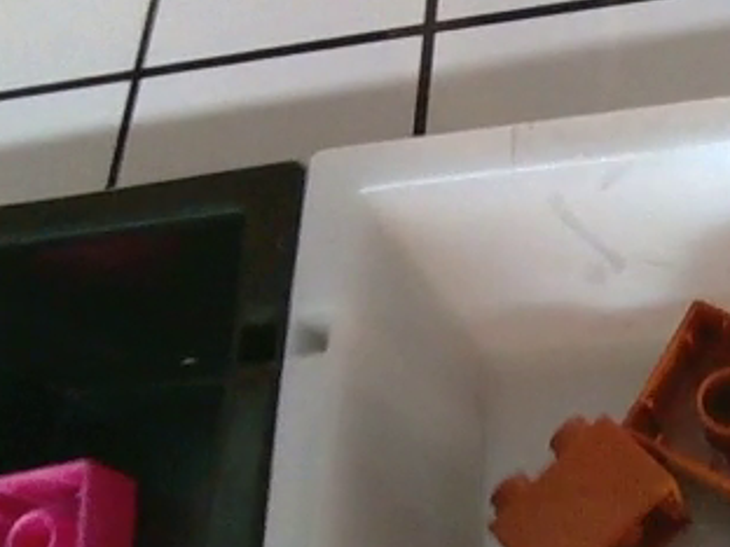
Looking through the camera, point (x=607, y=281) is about 17 cm away.
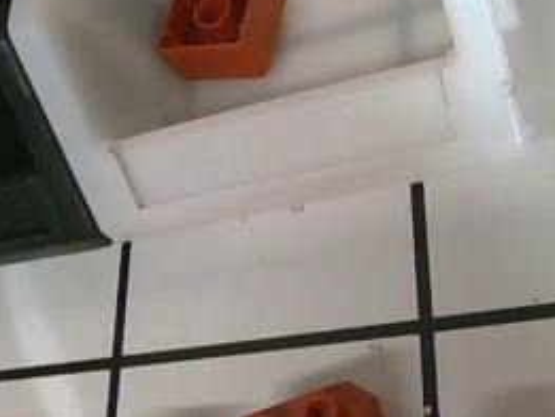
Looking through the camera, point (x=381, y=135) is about 21 cm away.
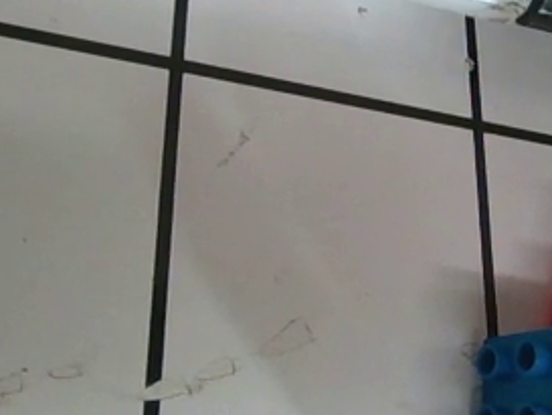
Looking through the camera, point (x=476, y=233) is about 24 cm away.
